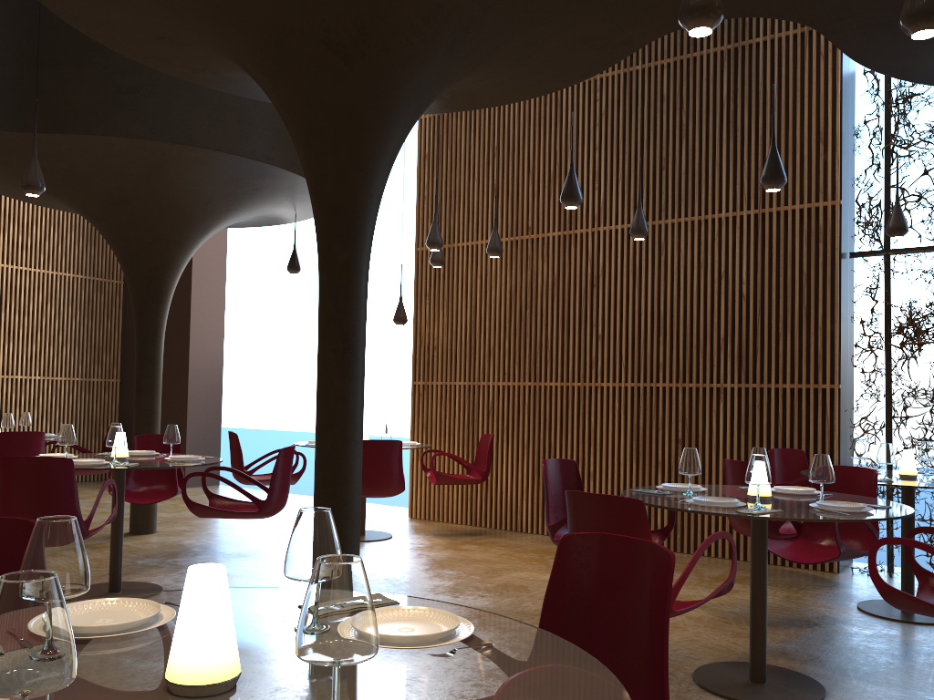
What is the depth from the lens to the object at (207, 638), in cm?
159.0
